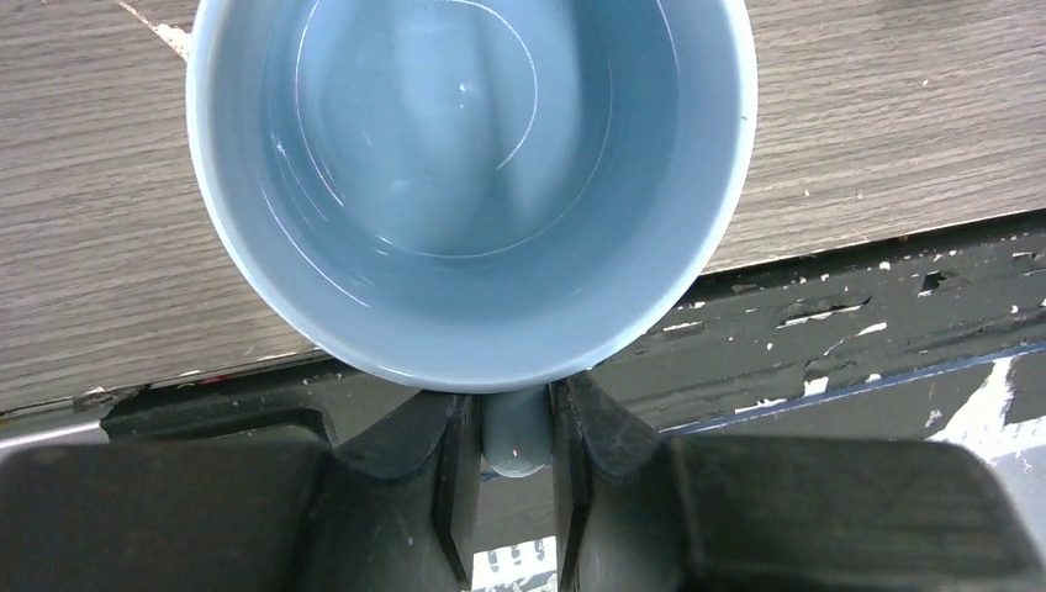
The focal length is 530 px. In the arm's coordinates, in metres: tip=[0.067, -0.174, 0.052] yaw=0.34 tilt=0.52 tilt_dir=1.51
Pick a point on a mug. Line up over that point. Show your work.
Mug: at (470, 157)
Where the gripper would land: (514, 363)
Offset right in the picture ≈ -0.006 m
Offset up in the picture ≈ 0.053 m
Picture right, in the arm's axes = (cos(yaw), sin(yaw)) = (cos(0.34), sin(0.34)) = (0.943, 0.333)
Picture up, in the arm's axes = (-sin(yaw), cos(yaw)) = (-0.333, 0.943)
Move = offset right × picture right + offset up × picture up = -0.006 × (0.943, 0.333) + 0.053 × (-0.333, 0.943) = (-0.023, 0.048) m
Target = tip + move = (0.067, -0.174) + (-0.023, 0.048) = (0.044, -0.126) m
Length of the move = √((-0.023)² + 0.048²) = 0.053 m
Lined up before the move (within 0.02 m)? 0.053 ≥ 0.02, so no
